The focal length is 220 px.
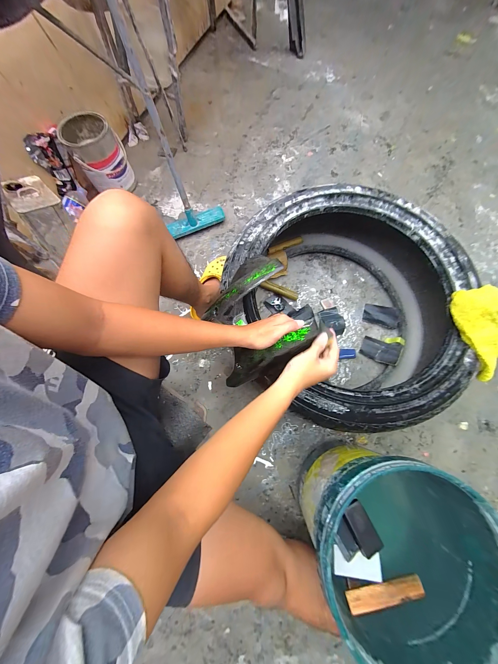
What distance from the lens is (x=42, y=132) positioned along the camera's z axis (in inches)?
27.81

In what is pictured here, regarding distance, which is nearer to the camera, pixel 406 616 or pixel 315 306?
pixel 406 616

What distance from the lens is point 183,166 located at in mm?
1001

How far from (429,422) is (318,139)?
1272mm

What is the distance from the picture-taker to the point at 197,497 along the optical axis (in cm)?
25.9

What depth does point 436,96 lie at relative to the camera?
114.9 centimetres

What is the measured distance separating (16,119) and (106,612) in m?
1.115

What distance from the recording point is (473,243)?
2.964 ft

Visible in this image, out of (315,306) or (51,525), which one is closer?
(51,525)

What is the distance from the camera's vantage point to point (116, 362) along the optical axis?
361 mm

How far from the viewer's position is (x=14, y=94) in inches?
24.76

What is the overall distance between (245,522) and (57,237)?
35.70 inches

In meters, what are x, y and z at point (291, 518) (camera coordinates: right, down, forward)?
(0.119, 0.529, 0.628)

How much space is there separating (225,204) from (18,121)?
644mm

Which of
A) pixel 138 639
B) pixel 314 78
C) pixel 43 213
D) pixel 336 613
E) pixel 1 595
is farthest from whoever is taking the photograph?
pixel 314 78

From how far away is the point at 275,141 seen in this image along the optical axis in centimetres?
103.7

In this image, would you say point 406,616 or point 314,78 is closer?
point 406,616

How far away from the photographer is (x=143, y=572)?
7.30 inches

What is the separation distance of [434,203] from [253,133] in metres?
0.861

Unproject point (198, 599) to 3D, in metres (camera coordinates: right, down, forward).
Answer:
(-0.085, 0.450, 0.373)

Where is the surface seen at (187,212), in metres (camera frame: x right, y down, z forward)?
(-0.225, -0.435, 0.805)

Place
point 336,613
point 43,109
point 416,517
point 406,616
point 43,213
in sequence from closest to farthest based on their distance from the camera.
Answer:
point 336,613, point 406,616, point 416,517, point 43,213, point 43,109

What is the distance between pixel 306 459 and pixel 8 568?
66.4 centimetres
